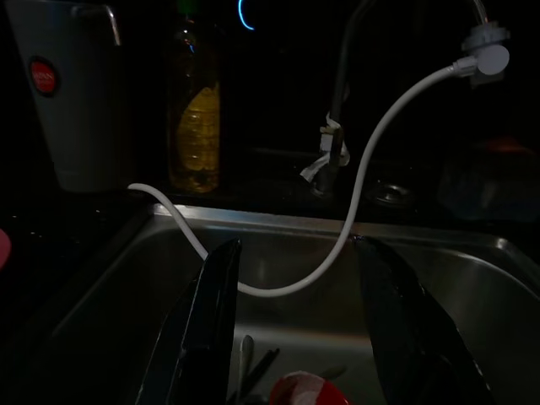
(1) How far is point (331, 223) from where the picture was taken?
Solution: 0.481 m.
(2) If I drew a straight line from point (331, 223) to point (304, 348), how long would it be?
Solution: Roughly 0.196 m in a straight line.
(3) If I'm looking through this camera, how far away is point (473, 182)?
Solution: Somewhere near 0.469 m.
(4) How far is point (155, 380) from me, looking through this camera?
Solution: Estimated at 0.061 m.
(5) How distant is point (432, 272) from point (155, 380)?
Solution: It comes to 0.487 m.
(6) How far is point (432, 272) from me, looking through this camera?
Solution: I'd estimate 0.473 m.
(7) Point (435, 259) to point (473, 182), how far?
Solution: About 0.119 m.
